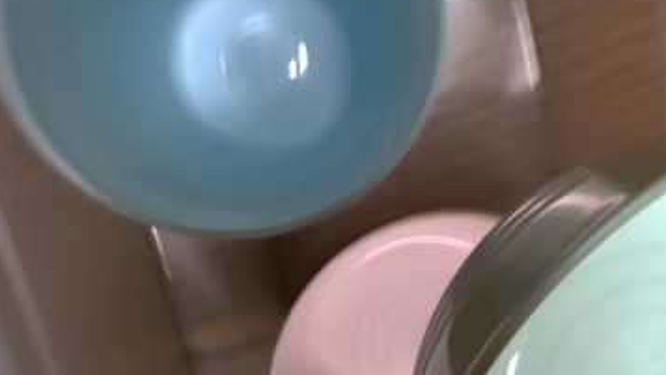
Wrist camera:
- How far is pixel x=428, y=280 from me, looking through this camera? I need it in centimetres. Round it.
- approx. 20 cm
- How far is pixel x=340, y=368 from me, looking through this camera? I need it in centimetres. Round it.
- approx. 20 cm
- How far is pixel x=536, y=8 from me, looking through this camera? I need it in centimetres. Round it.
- approx. 24 cm
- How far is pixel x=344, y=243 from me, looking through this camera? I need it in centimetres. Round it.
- approx. 25 cm
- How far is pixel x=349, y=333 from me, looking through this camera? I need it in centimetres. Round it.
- approx. 20 cm
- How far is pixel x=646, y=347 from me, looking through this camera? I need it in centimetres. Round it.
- approx. 11 cm
